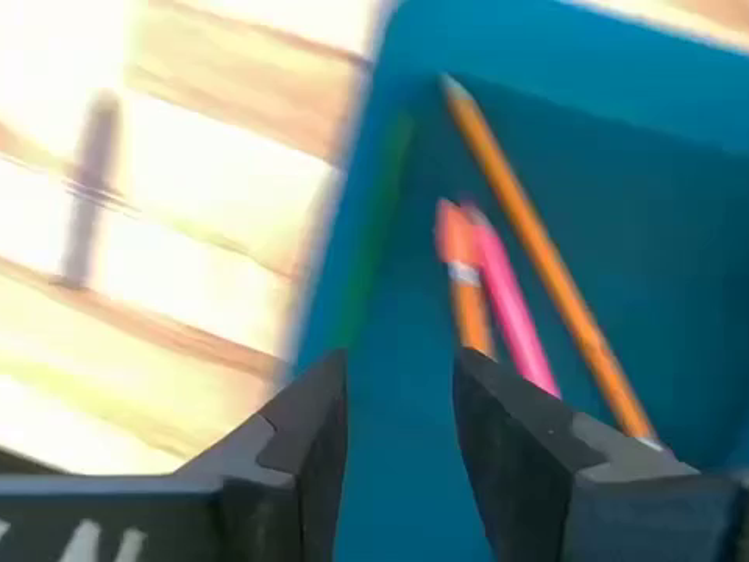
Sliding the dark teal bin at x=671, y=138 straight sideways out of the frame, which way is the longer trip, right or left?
left
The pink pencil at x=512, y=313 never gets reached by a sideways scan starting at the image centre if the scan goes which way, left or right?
left
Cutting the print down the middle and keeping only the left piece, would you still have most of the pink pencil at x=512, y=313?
no
